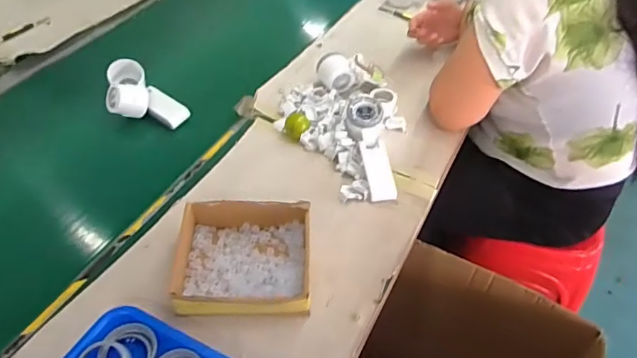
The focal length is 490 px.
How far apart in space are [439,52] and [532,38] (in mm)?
314

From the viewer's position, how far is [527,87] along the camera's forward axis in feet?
2.563

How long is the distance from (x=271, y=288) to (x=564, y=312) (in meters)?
0.589

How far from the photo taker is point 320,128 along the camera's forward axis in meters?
0.806

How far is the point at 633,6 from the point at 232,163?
61.4 centimetres

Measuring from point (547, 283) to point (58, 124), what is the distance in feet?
3.556

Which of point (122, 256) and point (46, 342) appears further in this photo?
point (122, 256)

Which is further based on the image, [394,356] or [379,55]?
[394,356]

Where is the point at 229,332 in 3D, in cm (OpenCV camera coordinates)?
(-10.6, 18.3, 58.5)

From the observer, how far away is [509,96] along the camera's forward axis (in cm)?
81.9

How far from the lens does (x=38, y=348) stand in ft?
1.858

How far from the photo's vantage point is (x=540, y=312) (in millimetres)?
885

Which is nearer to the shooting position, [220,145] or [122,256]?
[122,256]

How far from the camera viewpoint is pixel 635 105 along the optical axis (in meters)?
0.751

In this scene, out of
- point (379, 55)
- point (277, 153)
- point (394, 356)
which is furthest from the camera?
point (394, 356)

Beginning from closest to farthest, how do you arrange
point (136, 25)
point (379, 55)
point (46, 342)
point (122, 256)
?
point (46, 342)
point (122, 256)
point (379, 55)
point (136, 25)

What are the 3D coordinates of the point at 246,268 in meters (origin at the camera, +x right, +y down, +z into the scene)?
(-0.093, 0.116, 0.630)

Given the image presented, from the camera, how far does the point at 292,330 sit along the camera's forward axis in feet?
1.926

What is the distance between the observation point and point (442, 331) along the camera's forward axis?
1.230m

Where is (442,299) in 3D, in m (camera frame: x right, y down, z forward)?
(0.249, 0.242, 0.985)

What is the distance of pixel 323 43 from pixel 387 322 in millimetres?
748

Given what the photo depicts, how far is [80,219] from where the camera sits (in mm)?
1006

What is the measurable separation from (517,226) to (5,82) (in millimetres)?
1075
